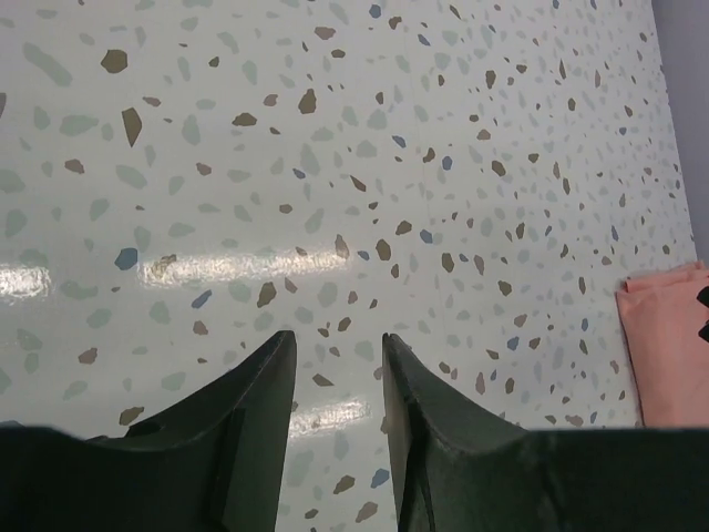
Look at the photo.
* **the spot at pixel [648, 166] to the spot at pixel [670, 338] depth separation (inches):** 3.4
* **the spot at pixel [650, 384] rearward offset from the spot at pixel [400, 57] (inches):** 4.0
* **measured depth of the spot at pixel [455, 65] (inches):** 17.6
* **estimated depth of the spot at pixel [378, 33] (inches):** 15.8
